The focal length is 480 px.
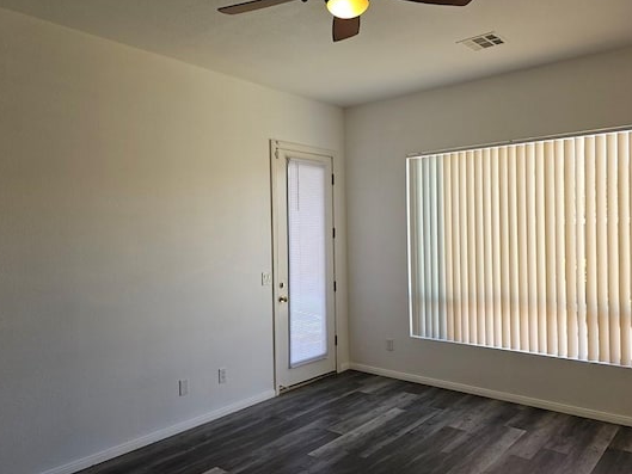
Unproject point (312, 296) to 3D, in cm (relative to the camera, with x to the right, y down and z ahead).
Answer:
(-4, 63, 509)

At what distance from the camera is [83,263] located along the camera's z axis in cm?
326

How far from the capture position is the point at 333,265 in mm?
5372

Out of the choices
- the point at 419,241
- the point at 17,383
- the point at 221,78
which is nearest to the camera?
the point at 17,383

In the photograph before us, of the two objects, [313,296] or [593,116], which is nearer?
[593,116]

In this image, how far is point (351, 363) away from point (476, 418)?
1769 mm

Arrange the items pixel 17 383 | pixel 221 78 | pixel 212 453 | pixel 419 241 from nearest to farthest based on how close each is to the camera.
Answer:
pixel 17 383, pixel 212 453, pixel 221 78, pixel 419 241

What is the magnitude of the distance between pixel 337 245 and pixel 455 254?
132 centimetres

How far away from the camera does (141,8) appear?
2.91 meters

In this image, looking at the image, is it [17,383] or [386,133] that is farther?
[386,133]

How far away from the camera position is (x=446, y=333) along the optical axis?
15.9 feet

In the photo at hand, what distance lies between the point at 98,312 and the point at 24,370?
1.86 ft

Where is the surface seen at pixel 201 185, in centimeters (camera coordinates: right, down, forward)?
(-96, -43, 402)

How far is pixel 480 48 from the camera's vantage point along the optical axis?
372cm

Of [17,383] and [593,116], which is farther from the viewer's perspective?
[593,116]

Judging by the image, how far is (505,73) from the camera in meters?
4.34

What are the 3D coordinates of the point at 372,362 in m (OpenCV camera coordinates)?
(0.62, 1.40, 5.37)

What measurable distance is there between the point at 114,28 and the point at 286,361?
3234mm

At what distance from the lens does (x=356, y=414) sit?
13.6 ft

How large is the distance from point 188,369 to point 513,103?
3.63m

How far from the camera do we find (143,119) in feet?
11.9

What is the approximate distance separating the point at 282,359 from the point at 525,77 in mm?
3426

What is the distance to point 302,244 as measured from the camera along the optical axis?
16.4ft
